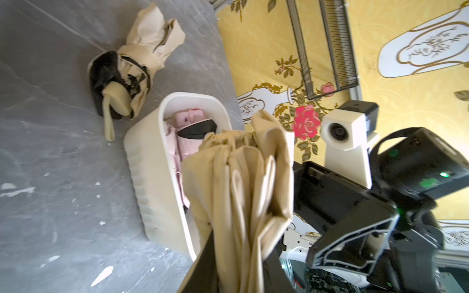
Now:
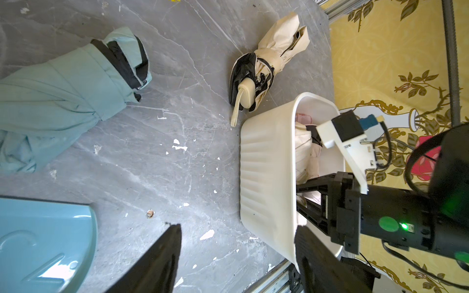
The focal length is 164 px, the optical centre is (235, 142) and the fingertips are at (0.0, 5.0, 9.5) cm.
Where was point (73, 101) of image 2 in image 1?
out of view
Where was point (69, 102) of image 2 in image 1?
out of view
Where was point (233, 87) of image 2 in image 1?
[95, 95]
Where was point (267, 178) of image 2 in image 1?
[150, 190]
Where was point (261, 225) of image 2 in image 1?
[163, 237]
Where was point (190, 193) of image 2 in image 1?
[58, 240]
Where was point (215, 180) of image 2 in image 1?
[99, 210]
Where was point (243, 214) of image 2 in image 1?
[148, 231]
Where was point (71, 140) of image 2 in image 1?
out of view
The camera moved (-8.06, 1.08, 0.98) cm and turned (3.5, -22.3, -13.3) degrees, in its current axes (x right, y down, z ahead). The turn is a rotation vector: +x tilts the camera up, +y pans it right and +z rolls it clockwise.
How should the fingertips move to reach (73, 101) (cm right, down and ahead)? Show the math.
Same point in image 1: out of view, so can't triangulate
Estimated depth ~ 15.0 cm
Right of the camera ~ -14.9 cm
Down from the camera ~ -3.5 cm
Offset = (right, down, depth) - fingertips = (-14.9, -3.5, 15.0) - (0.0, 5.0, 9.5) = (-14.9, -8.5, 5.5) cm
Between the fingers? no
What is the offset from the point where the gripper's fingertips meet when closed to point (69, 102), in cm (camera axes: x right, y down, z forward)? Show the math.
Same point in image 1: out of view, so can't triangulate
Estimated depth ~ 14.8 cm
Right of the camera ~ -15.1 cm
Down from the camera ~ -3.4 cm
Offset = (right, down, depth) - fingertips = (-15.1, -3.4, 14.8) - (0.0, 5.0, 9.5) = (-15.1, -8.4, 5.3) cm
Between the fingers? no
